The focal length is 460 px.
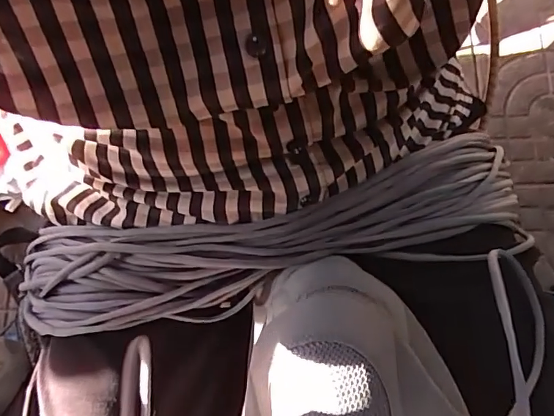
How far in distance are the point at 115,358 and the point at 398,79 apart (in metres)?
0.280

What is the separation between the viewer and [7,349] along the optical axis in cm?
63.3

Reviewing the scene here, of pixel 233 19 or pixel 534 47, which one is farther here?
pixel 534 47

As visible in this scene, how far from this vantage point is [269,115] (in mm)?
285

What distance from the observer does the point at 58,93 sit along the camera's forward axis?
0.227m

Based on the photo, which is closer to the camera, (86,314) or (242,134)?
(242,134)

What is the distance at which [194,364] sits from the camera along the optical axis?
361mm

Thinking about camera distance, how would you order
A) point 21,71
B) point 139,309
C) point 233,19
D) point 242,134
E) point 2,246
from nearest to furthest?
1. point 21,71
2. point 233,19
3. point 242,134
4. point 139,309
5. point 2,246

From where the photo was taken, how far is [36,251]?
0.389 meters

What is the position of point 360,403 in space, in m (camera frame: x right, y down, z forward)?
(0.045, 0.105, 0.247)

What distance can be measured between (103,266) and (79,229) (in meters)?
0.043

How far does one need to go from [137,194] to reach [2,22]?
15.3 cm

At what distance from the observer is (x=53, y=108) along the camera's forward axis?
0.229 metres

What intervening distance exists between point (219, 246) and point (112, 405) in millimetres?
135

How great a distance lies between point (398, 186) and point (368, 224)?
0.037 meters

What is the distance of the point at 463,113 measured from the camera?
40.7 cm

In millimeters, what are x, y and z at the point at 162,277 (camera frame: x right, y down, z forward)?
(-87, 53, 349)

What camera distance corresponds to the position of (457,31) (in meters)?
0.270

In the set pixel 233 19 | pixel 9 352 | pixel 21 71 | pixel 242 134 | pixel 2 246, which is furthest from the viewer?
pixel 2 246

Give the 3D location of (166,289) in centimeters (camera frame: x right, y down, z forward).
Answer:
(-8.4, 6.2, 34.9)

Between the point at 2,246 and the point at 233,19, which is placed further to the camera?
the point at 2,246

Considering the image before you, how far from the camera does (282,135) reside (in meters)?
0.293
